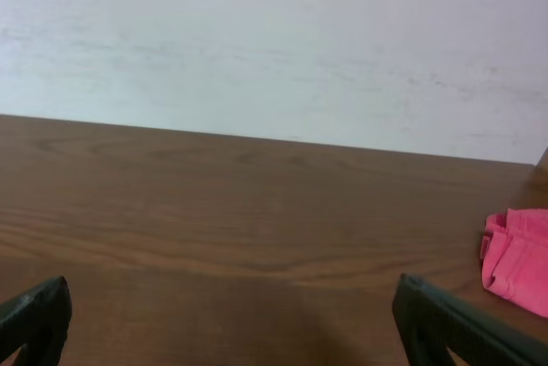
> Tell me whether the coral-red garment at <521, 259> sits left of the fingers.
No
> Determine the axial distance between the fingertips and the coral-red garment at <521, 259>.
209 mm
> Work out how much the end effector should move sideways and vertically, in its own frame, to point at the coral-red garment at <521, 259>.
Right: 305 mm, down: 146 mm
